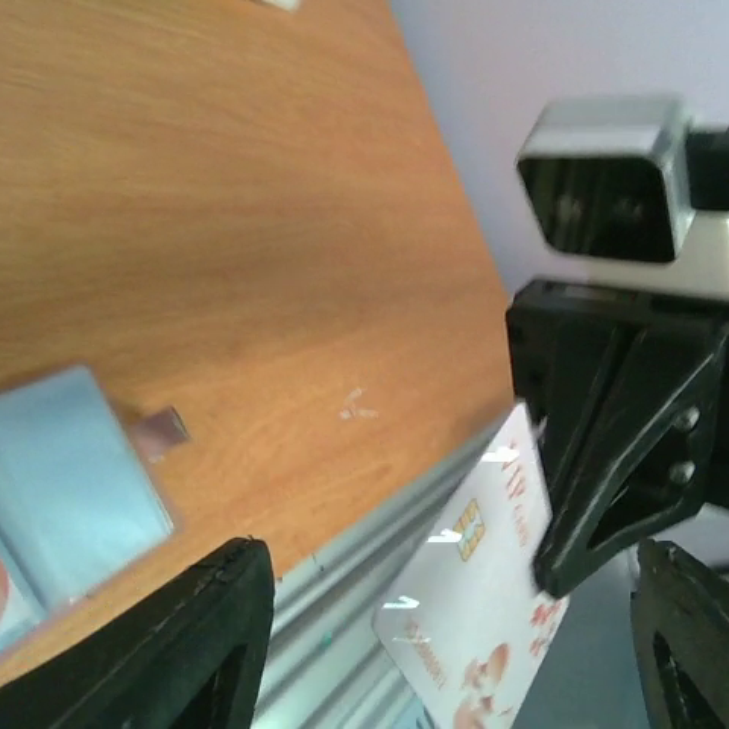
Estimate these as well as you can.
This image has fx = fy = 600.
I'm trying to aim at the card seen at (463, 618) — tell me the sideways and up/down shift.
0 cm right / 3 cm down

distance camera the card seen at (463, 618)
12 cm

